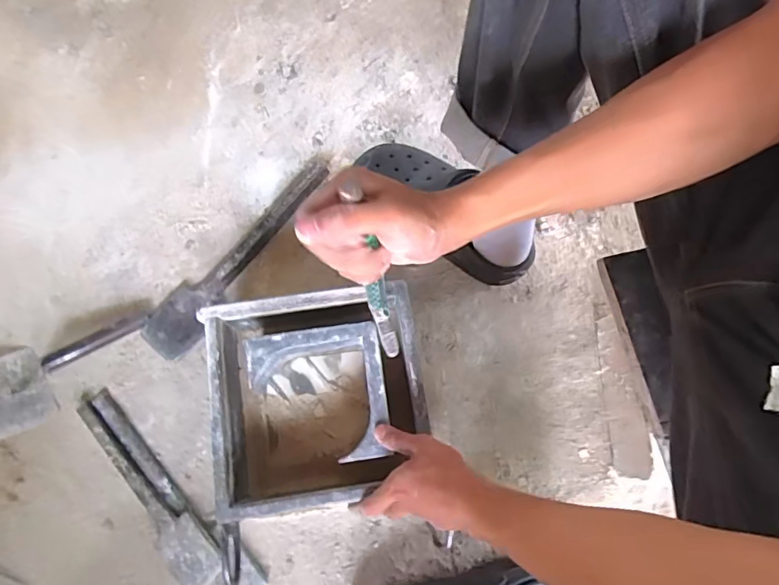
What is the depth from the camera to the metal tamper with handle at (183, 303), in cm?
70.4
